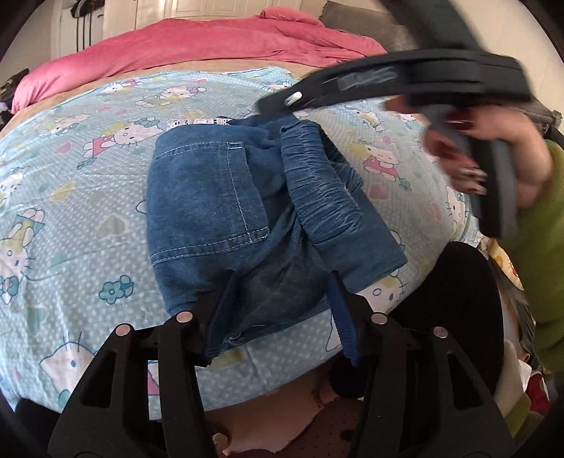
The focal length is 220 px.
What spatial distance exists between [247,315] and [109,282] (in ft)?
0.340

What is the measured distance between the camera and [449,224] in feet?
0.832

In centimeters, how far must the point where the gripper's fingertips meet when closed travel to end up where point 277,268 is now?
0.9

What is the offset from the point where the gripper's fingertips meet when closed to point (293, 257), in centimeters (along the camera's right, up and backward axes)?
(0.8, 1.4, -0.4)

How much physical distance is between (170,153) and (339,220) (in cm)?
14.1

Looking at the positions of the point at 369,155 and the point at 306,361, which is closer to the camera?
the point at 306,361

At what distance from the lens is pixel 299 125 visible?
0.168 metres

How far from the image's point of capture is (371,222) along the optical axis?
0.190 meters

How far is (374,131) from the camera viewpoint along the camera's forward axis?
362 millimetres

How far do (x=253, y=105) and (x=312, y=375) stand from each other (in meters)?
0.647

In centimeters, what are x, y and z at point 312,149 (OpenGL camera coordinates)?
(2.3, 5.6, -15.3)

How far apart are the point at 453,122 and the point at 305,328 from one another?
0.556 feet

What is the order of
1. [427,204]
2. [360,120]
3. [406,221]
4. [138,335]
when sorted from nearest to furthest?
[138,335] < [406,221] < [427,204] < [360,120]

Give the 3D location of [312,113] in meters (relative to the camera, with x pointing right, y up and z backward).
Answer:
(0.055, 0.198, -0.348)

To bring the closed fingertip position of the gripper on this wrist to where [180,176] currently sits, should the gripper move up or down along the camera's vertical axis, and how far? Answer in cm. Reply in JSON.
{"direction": "up", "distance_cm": 6.9}

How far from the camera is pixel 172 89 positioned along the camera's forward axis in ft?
1.063

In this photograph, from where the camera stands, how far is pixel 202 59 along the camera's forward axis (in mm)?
534

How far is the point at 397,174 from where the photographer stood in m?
0.269

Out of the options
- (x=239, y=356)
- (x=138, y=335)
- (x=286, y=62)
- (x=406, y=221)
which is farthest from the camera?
(x=286, y=62)

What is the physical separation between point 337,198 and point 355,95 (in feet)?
0.210

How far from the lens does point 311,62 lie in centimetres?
77.5

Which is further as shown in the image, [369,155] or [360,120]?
[360,120]

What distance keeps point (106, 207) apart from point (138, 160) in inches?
2.83

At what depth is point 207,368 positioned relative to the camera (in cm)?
11.0

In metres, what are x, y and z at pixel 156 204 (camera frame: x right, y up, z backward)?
(-0.087, 0.014, -0.132)

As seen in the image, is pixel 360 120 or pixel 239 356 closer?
pixel 239 356

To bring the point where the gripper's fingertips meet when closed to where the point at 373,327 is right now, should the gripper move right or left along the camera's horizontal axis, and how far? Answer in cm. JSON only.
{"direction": "right", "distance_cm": 3.5}
